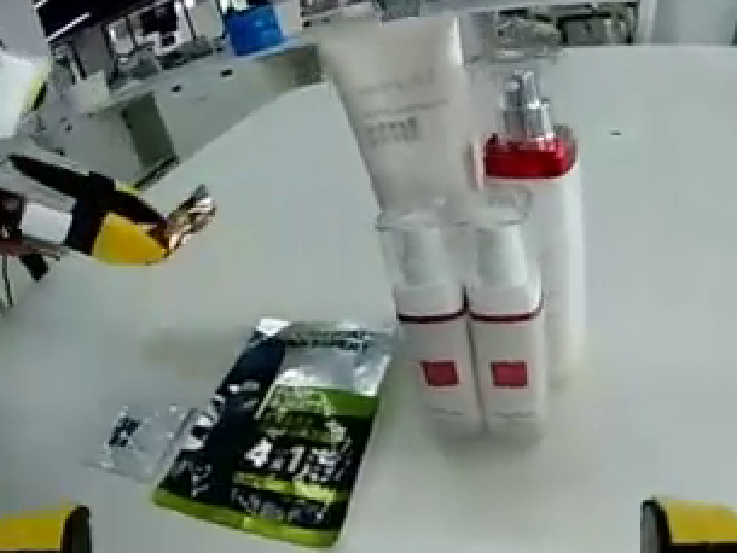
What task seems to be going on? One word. Sorting
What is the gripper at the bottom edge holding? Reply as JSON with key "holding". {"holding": null}
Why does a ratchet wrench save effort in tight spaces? It turns the fastener in one direction and swings back freely, so you don't have to lift and reposition it.
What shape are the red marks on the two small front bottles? Roughly square
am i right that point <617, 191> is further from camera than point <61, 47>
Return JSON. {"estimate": false}
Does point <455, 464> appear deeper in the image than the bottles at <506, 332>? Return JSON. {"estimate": true}
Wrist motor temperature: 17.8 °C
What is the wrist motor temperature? 17.8 °C
